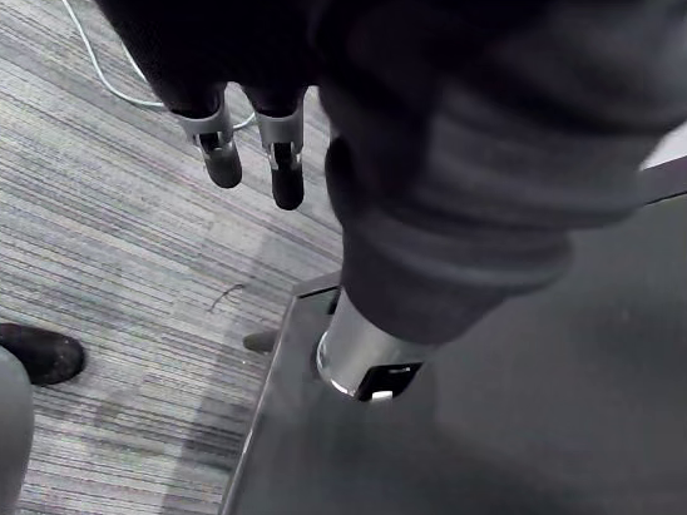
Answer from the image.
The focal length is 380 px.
Question: How far into the scene is the surface at (x=174, y=173), counting from the camera? Report lengths in centimeters. Number only.
Answer: 61.1

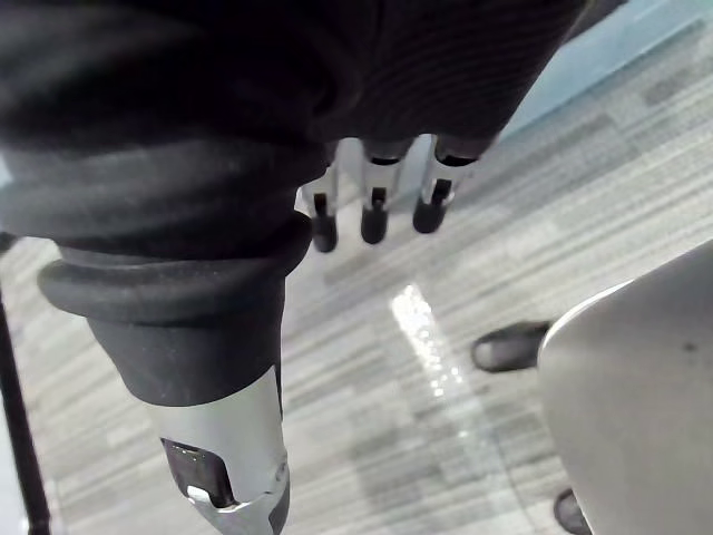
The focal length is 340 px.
Question: How far into the scene is the surface at (x=324, y=380), counting from the camera? Report lengths in centimeters. Number only.
Answer: 63.5

